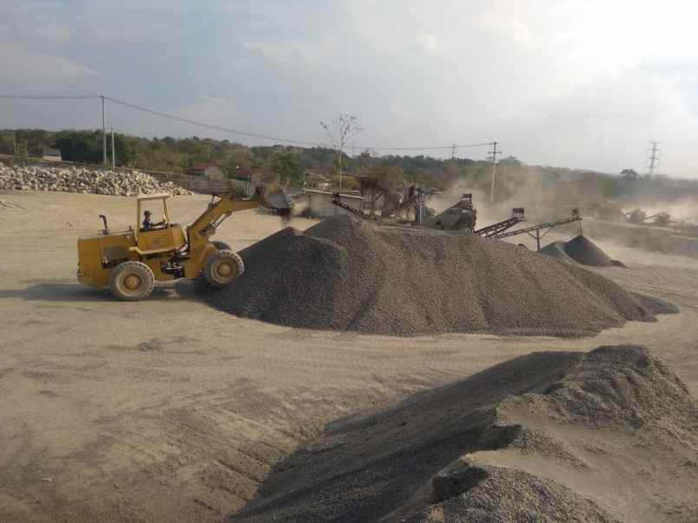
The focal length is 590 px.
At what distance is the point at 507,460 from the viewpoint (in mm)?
4012

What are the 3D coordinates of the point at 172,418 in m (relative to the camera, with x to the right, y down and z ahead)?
(-2.05, 1.82, 6.82)

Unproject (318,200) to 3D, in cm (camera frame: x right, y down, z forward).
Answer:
(-170, -335, 3241)

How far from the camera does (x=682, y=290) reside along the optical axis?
58.8 feet

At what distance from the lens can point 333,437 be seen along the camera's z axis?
627 cm

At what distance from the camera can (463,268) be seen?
12.5 m

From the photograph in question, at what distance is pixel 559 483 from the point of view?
3.83 m

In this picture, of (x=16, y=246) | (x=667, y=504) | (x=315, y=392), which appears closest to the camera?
(x=667, y=504)

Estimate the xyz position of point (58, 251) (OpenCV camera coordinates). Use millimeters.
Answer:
(-9352, -336, 18922)

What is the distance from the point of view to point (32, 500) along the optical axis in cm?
516

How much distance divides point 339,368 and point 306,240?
4436 millimetres

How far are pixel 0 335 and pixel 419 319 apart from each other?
7.21m

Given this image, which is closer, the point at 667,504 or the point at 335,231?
the point at 667,504

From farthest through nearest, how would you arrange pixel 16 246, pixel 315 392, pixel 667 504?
pixel 16 246 > pixel 315 392 > pixel 667 504

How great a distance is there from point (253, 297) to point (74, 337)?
11.0 ft

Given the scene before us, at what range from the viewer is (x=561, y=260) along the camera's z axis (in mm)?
14227

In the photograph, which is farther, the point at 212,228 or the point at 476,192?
the point at 476,192

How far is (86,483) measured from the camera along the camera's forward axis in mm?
5449

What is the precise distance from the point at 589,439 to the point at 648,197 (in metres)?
68.0

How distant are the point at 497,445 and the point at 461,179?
2492 inches

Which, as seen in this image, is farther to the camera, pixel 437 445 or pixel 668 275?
pixel 668 275

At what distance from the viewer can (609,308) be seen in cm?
1295

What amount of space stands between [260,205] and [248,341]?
158 inches
